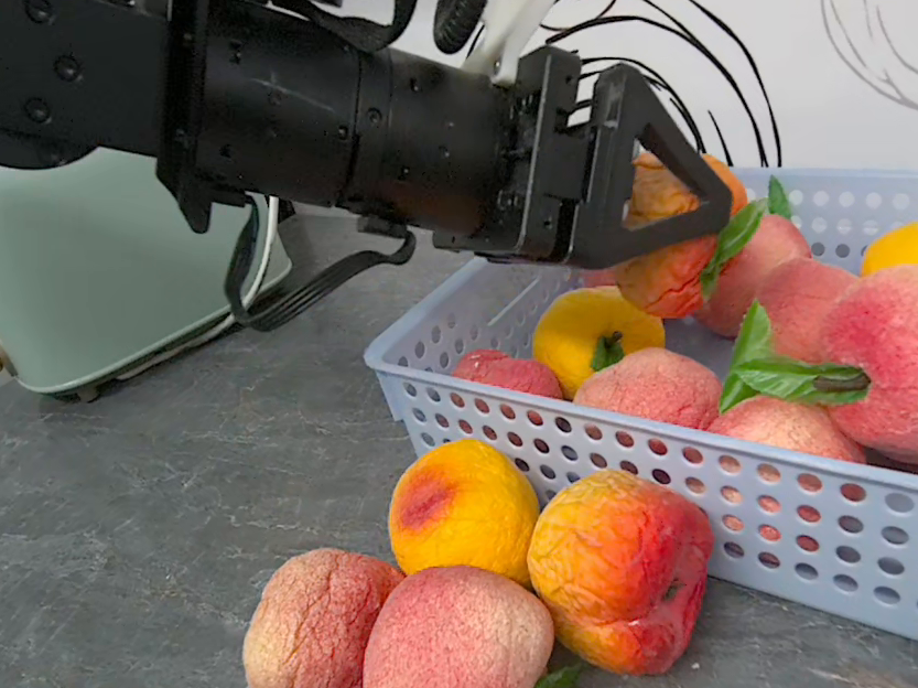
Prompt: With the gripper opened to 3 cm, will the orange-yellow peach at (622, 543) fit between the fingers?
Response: No

